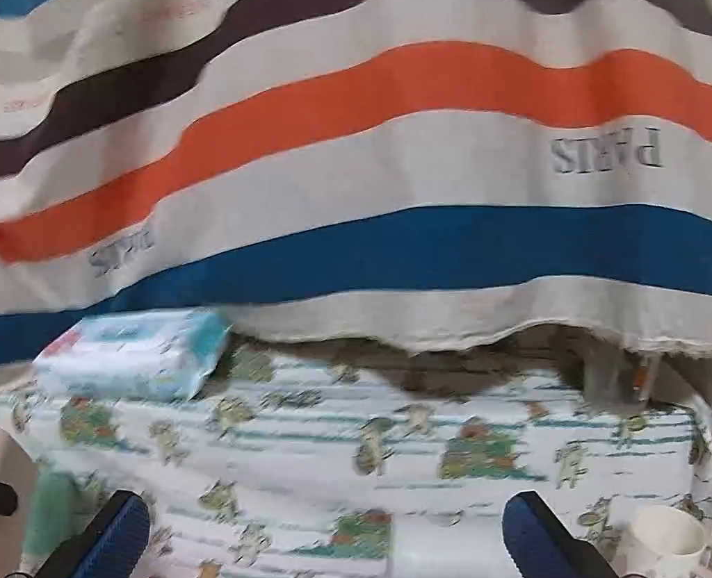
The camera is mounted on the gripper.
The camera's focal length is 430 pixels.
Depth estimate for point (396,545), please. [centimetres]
It's roughly 28 cm from the lens.
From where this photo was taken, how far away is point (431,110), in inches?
12 in.
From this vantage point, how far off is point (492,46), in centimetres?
Its depth is about 31 cm.
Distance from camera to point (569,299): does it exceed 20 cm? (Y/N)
Y.
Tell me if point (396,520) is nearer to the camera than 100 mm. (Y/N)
N.
